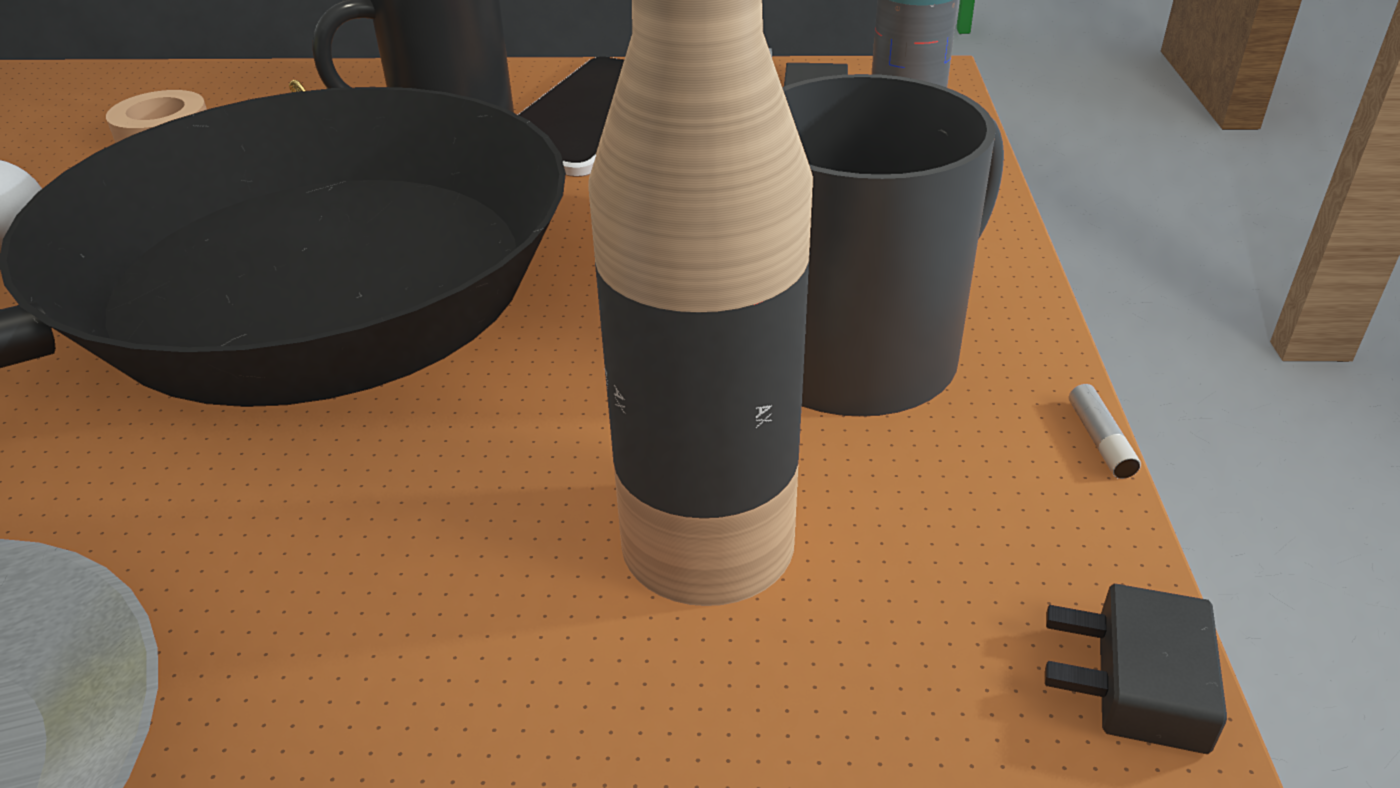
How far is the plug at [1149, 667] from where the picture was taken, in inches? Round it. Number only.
12
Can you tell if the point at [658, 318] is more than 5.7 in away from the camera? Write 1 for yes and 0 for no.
1
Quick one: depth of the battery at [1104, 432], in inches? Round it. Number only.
16
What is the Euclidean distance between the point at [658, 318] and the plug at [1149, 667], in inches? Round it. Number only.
7
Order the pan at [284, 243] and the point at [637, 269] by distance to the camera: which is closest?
point at [637, 269]
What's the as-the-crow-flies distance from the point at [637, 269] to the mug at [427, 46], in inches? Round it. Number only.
15
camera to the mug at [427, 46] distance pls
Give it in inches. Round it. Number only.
23
